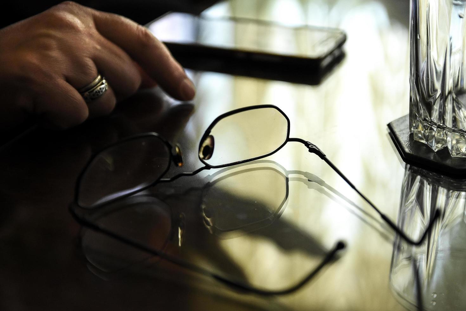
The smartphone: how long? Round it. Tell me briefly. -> Around 0.15 meters, longest side.
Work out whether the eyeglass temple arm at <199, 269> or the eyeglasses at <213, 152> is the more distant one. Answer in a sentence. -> The more distant is the eyeglasses.
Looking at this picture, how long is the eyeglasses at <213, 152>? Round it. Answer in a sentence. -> It's 0.19 meters long.
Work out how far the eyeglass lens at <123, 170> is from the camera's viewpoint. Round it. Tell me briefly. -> 0.37 meters, roughly.
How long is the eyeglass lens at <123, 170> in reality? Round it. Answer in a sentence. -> It's about 0.05 meters long.
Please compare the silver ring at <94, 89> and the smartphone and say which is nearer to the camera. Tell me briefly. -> The silver ring, it seems.
